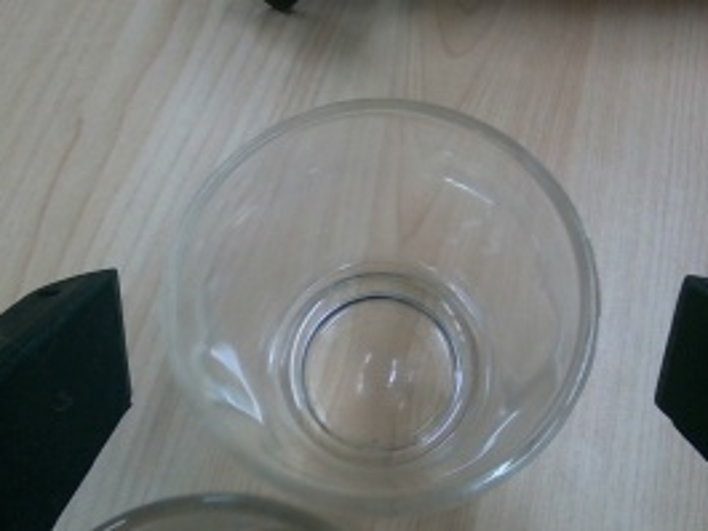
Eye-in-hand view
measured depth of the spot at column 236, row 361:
17.9 centimeters
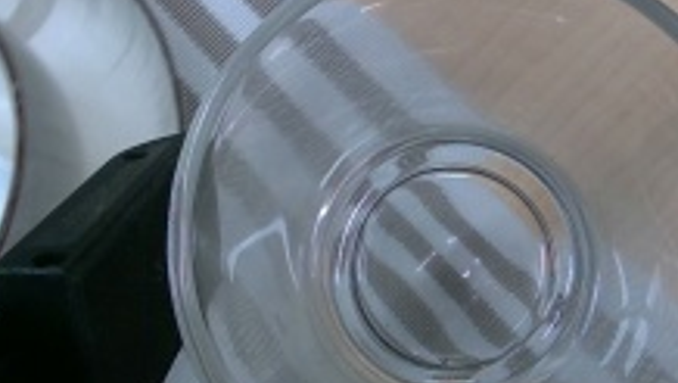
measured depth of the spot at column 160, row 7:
24.6 centimeters
